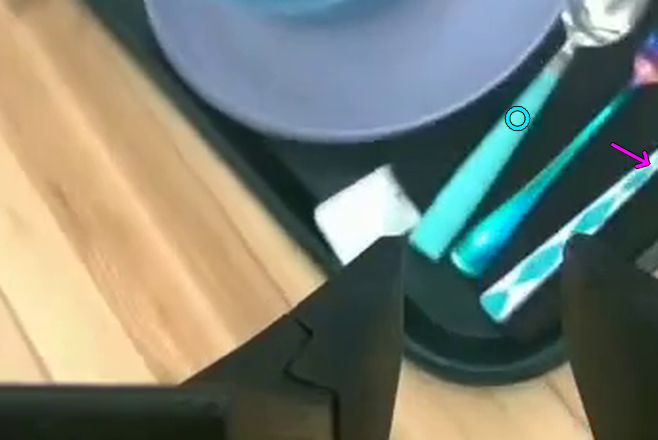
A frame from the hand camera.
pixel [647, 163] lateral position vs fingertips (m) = right: 0.101
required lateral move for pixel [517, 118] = right
